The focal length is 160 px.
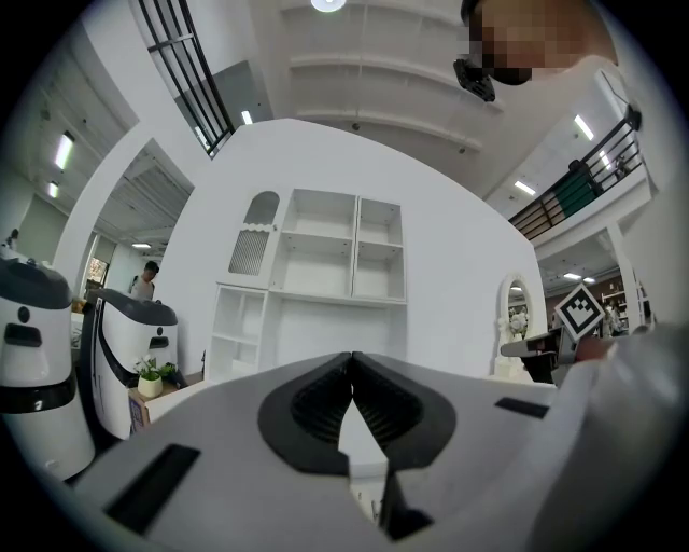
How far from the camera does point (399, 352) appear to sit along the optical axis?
2.615 feet

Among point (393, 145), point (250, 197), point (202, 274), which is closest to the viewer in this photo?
point (250, 197)

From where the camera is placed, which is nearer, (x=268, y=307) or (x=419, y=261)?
(x=268, y=307)

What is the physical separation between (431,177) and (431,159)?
3996 millimetres

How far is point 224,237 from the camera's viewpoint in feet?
3.686

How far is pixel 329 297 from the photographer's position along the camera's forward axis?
76.3cm

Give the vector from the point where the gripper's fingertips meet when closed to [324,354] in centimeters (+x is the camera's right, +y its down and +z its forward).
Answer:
(-15.9, 43.9, 82.5)

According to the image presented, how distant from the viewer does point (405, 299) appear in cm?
80.2

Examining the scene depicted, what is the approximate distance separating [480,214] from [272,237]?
1898 millimetres

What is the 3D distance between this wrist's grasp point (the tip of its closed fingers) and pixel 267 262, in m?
0.773

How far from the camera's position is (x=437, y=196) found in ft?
4.439

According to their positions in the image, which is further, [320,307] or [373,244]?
[320,307]

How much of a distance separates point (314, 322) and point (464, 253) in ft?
4.228

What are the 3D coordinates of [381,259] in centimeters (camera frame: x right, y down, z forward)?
(21.7, -10.0, 107.0)

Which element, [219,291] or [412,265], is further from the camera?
[412,265]

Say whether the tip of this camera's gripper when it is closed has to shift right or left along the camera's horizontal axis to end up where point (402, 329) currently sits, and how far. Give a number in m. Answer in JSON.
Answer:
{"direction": "right", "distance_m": 0.274}

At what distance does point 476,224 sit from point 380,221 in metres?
1.012

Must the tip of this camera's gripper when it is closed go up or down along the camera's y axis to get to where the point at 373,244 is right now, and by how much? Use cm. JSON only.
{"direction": "up", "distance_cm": 21.9}

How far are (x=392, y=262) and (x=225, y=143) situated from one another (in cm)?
268.4

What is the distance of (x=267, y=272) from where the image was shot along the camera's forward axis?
0.741 meters

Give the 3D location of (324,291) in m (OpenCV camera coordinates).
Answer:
(-0.154, 0.110, 1.007)

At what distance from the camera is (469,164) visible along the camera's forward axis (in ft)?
12.357

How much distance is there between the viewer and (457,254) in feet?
3.872

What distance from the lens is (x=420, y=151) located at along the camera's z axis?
12.871 feet

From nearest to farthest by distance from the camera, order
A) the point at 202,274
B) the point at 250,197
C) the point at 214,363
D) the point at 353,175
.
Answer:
the point at 214,363 → the point at 250,197 → the point at 202,274 → the point at 353,175

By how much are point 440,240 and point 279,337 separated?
4.548ft

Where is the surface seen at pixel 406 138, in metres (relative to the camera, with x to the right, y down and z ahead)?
(1.620, -3.846, 3.675)
